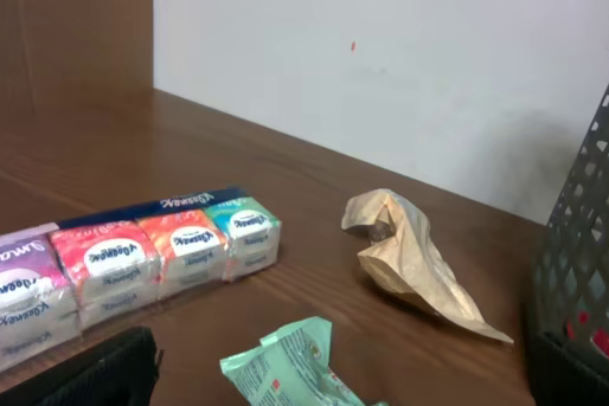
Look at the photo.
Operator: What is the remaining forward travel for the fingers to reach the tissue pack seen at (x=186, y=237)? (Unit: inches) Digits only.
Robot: 7.3
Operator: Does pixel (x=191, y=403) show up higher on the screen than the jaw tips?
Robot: no
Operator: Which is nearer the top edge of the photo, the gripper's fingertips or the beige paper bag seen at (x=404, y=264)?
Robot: the beige paper bag seen at (x=404, y=264)
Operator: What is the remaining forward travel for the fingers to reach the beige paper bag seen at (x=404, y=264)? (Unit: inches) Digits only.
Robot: 8.6
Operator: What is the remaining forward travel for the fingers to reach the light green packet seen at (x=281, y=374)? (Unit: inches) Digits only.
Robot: 3.8
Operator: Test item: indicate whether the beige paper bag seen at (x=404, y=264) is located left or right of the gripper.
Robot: right
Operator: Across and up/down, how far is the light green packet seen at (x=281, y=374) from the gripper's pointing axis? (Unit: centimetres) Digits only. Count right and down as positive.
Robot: (-3.7, 12.0)
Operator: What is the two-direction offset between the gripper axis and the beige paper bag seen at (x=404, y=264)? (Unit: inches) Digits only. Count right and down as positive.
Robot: (2.2, 4.7)
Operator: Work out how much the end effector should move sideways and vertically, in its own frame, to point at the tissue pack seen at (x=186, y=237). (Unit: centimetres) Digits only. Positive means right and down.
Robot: (-12.0, 7.4)
